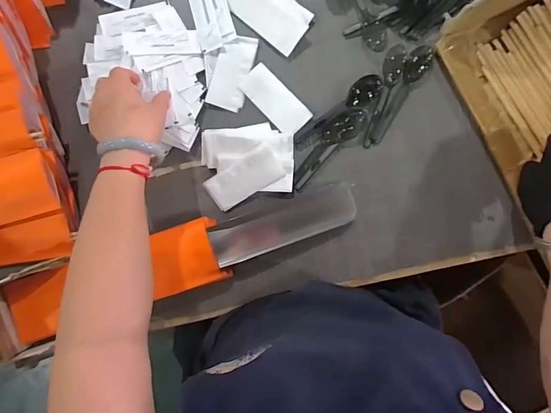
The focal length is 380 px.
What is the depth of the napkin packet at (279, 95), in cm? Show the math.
Edge pixels: (247, 73), (301, 127)
True size ≈ 10.1 cm
Size in pixels = √((301 − 247)² + (127 − 73)²) = 76 px
Depth = focal length × true size ÷ size in pixels = 380 × 10.1 ÷ 76 = 50.5 cm
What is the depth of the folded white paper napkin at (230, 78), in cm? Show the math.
Edge pixels: (240, 36), (222, 108)
True size ≈ 9.7 cm
Size in pixels = √((240 − 222)² + (108 − 36)²) = 74 px
Depth = focal length × true size ÷ size in pixels = 380 × 9.7 ÷ 74 = 49.8 cm
